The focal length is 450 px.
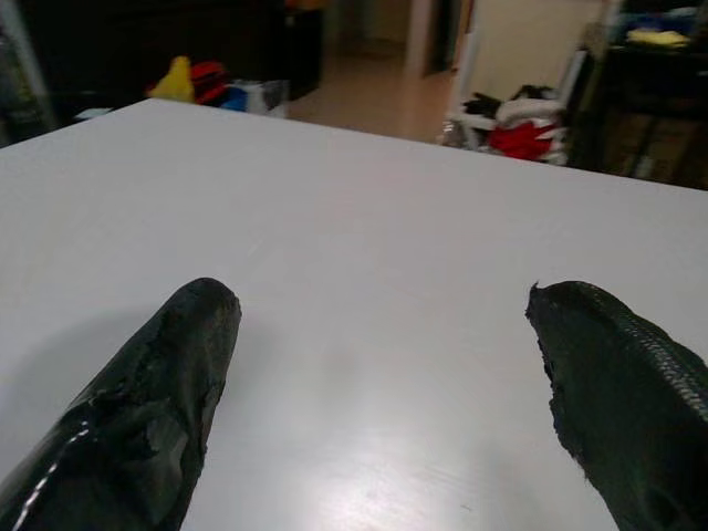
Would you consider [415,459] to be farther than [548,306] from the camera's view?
Yes

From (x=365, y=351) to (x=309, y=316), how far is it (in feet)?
0.14

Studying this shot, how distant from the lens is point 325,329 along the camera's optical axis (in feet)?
0.89

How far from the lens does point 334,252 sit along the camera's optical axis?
336 millimetres

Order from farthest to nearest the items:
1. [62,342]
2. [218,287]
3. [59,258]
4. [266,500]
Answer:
[59,258], [62,342], [266,500], [218,287]

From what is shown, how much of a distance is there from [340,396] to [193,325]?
164mm

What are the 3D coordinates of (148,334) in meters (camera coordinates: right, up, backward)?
(-0.033, -0.012, -0.072)

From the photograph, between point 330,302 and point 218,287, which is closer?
point 218,287

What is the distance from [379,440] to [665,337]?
16.2 centimetres

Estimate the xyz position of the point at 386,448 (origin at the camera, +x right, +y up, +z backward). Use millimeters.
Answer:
(15, -86, -207)

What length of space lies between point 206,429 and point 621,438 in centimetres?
7.1

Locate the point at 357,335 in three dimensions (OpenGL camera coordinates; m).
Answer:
(0.002, -0.044, -0.266)

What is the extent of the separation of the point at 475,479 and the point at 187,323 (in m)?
0.17

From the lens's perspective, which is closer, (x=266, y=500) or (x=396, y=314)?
(x=266, y=500)

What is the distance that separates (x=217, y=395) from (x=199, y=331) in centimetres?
1.8

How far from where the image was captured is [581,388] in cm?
8.3

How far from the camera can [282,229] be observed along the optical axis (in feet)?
1.18

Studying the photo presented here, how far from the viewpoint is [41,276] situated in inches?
11.76

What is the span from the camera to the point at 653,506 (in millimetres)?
66

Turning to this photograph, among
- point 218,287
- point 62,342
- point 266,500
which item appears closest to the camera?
point 218,287

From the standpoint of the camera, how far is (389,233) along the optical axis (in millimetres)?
361

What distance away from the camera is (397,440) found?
210mm

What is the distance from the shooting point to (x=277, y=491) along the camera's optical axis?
0.619ft
